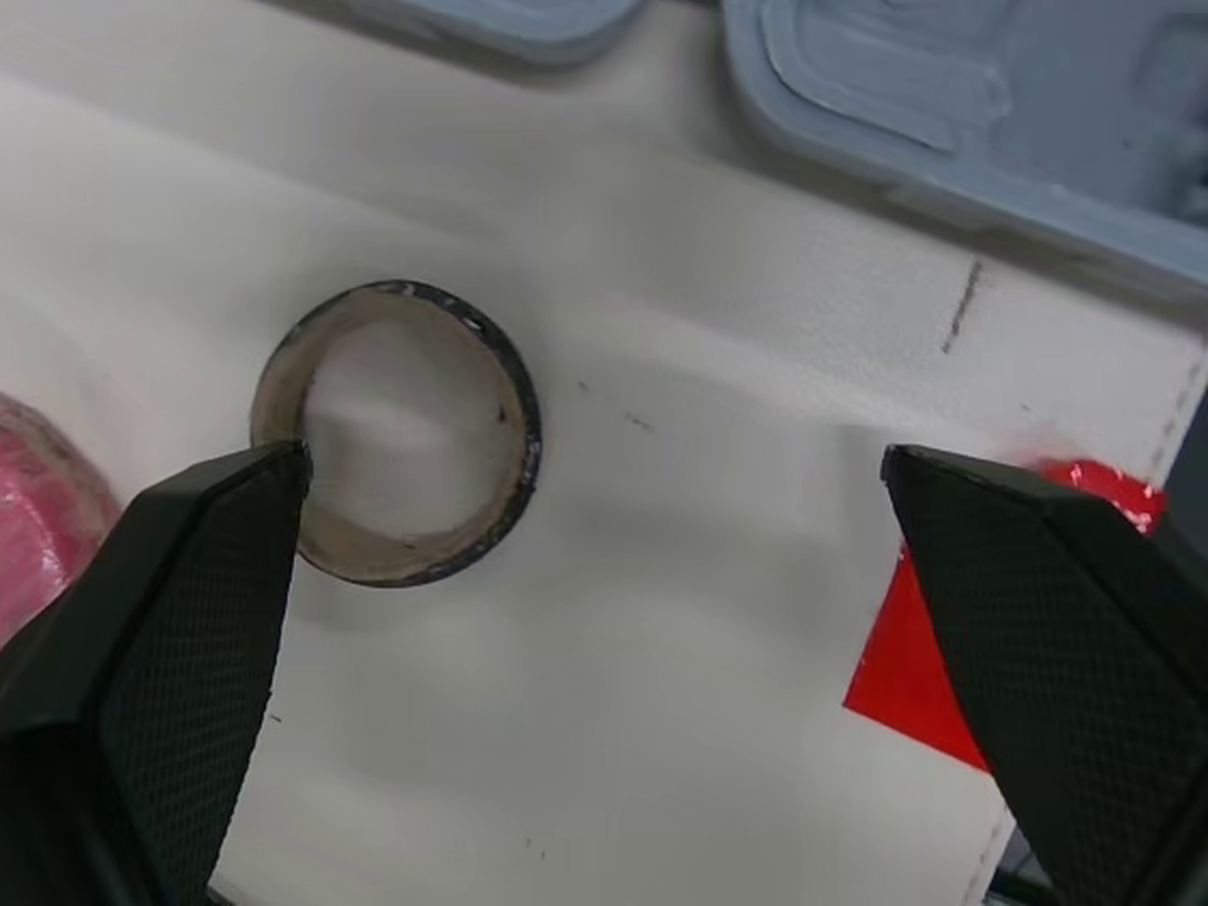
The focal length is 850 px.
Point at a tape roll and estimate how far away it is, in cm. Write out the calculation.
Pixel: (398, 434)
Endpoints: (341, 295), (460, 571)
Apparent size = √((460 - 341)² + (571 - 295)²) = 301 px
True size ≈ 4.1 cm
Depth = focal length × true size / apparent size = 850 × 4.1 / 301 = 11.6 cm
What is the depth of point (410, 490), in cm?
11.8
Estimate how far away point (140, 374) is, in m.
0.122
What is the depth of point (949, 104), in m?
0.099
